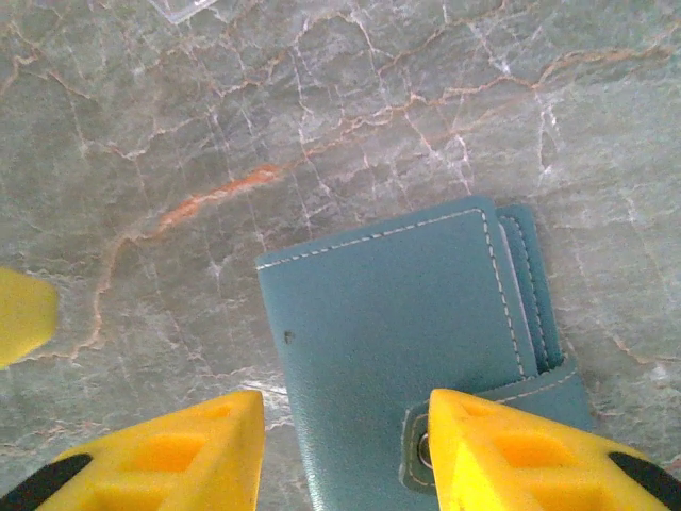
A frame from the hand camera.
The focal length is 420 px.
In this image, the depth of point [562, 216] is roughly 0.112 m.
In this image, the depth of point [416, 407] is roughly 0.107 m.
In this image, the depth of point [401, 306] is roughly 0.107 m.
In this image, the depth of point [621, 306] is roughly 0.108 m.
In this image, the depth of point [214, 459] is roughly 0.063 m.
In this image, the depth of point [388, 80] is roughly 0.126 m.
